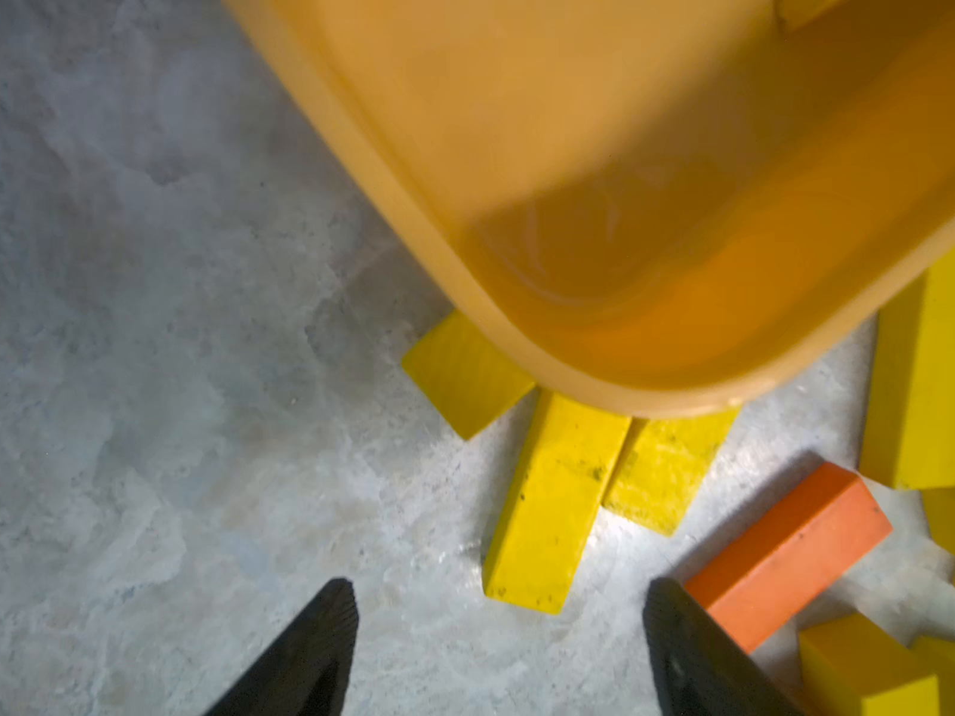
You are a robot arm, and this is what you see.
**From the camera's view, if a tape measure were pulled out from the gripper to reach the orange block located at (x=819, y=530), which way would it extend, right or left?**
right

**From the camera's view, does putting your hand on the right side of the yellow bar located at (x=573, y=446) and pushing move the yellow bar toward the orange block located at (x=819, y=530)?**
no

